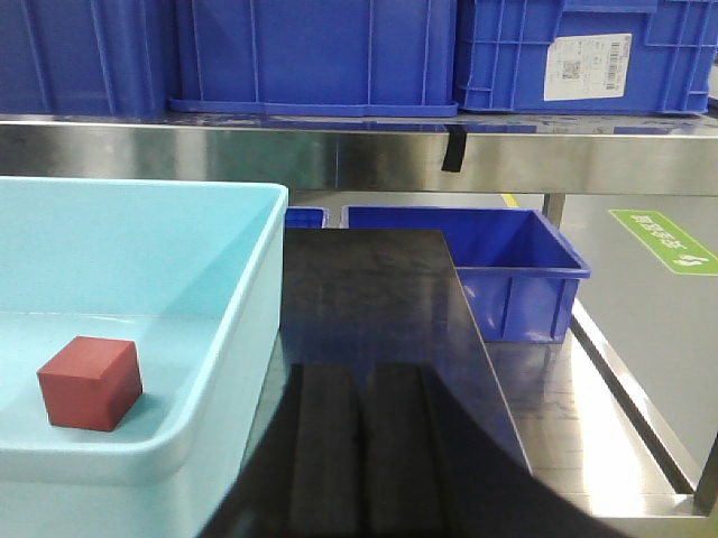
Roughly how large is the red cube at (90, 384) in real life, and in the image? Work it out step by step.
Real span: about 4.8 cm
Opposite edges: (90, 337), (90, 429)
Span in the image = 429 - 337 = 92 px
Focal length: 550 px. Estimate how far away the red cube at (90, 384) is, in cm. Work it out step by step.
Depth = focal length * real span / span in the image = 550 * 4.8 / 92 = 28.7 cm
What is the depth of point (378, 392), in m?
0.098
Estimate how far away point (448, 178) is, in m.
0.526
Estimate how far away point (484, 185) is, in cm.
53.2
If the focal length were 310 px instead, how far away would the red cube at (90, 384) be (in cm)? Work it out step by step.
Depth = focal length * real span / span in the image = 310 * 4.8 / 92 = 16.2 cm
